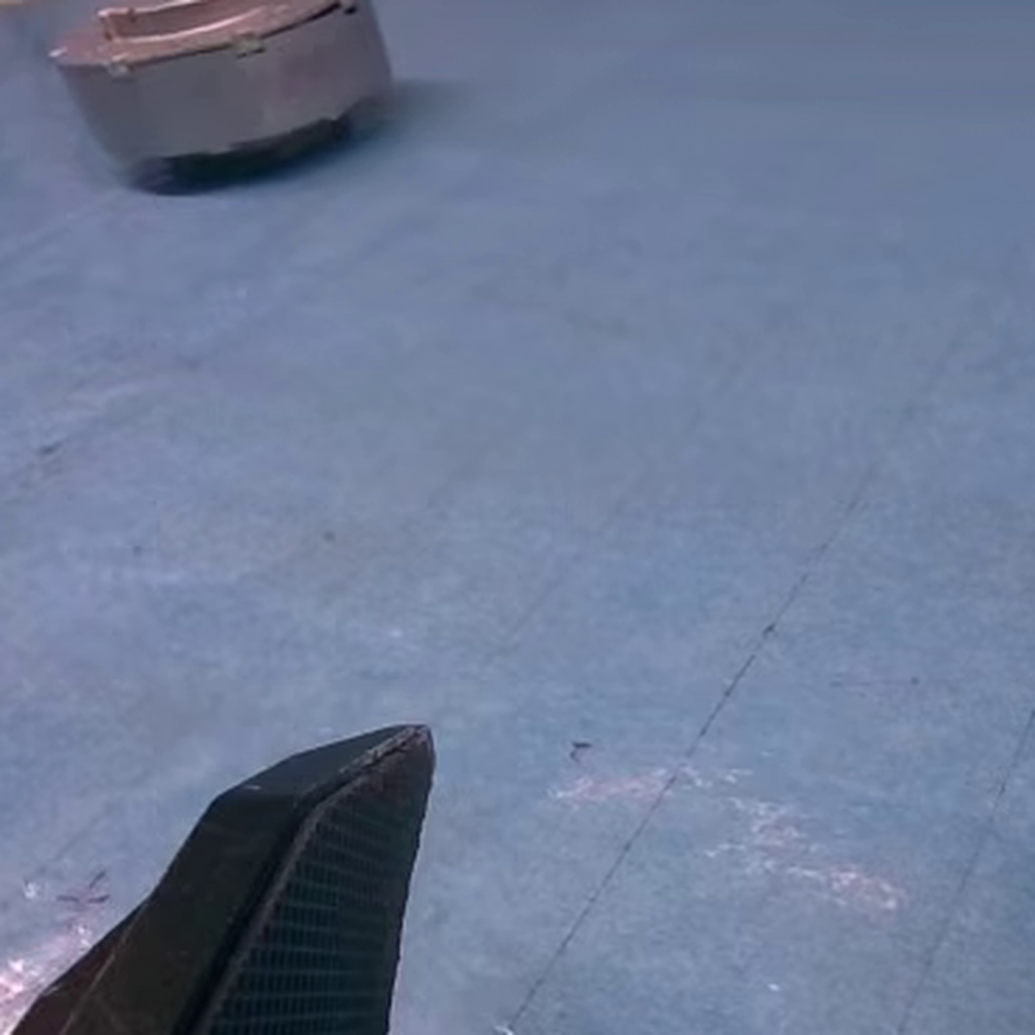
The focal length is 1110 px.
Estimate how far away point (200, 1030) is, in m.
0.060
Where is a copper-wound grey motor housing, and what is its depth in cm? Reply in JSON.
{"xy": [222, 62], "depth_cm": 30.2}
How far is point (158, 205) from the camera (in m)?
0.322
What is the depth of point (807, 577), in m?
0.167
